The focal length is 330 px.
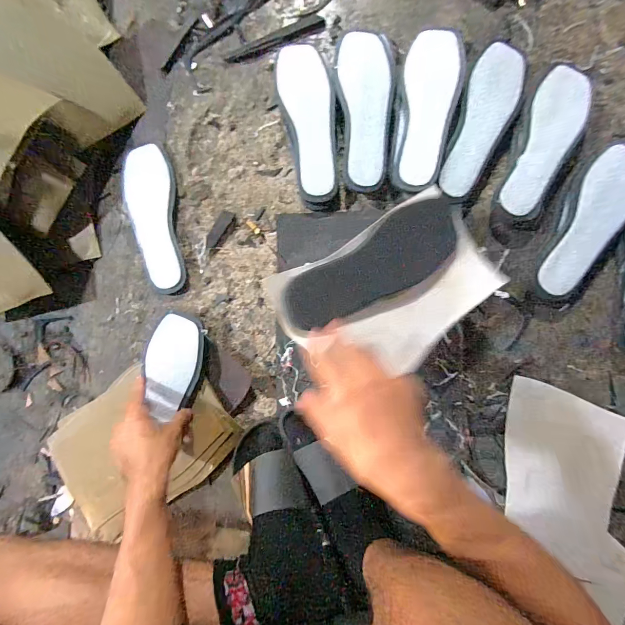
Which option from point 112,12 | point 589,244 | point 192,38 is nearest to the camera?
point 589,244

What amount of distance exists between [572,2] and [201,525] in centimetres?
102.2

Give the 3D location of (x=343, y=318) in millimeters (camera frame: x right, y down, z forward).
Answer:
(37, 8, 398)

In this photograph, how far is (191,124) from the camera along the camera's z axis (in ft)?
1.850

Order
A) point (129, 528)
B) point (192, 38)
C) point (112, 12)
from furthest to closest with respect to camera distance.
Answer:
1. point (112, 12)
2. point (192, 38)
3. point (129, 528)

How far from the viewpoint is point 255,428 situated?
1.781ft

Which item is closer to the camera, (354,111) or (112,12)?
(354,111)

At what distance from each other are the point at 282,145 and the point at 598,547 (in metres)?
0.781

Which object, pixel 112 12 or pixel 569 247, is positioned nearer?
pixel 569 247

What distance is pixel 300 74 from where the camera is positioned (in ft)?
1.689

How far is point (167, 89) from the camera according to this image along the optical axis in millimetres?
559

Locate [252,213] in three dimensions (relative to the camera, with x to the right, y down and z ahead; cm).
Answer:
(-10.3, -17.1, 56.8)

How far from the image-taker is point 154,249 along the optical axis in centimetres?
55.3

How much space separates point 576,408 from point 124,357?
2.383 feet

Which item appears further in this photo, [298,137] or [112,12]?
[112,12]

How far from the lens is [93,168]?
0.579m

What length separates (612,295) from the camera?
489 millimetres

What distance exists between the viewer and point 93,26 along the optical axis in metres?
0.586

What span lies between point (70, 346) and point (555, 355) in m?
0.839

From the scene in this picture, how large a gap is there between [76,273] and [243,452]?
453mm

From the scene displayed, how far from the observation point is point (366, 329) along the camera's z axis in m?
0.411

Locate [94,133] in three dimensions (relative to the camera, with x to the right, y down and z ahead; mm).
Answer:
(-373, -306, 563)

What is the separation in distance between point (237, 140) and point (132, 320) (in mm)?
360
